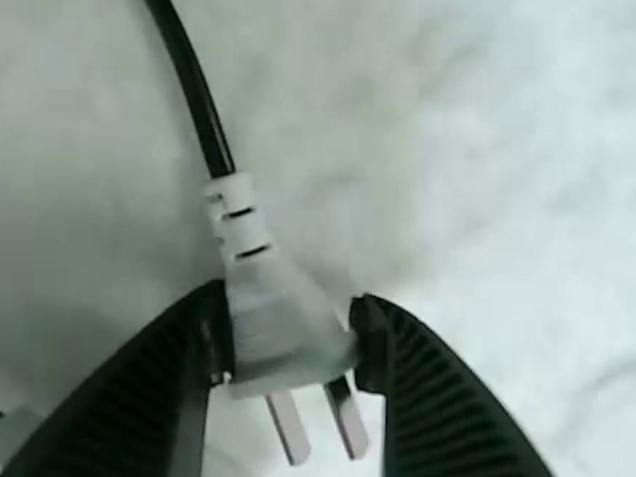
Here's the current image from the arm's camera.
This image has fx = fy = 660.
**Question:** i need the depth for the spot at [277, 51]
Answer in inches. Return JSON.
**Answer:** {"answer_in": 5.4}

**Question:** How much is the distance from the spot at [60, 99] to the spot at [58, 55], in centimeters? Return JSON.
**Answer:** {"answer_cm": 0.9}

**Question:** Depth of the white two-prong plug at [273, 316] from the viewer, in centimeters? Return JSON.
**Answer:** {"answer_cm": 12.6}

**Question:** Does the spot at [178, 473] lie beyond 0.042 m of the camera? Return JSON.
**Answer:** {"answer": true}

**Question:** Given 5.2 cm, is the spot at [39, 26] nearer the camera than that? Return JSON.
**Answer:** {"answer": false}

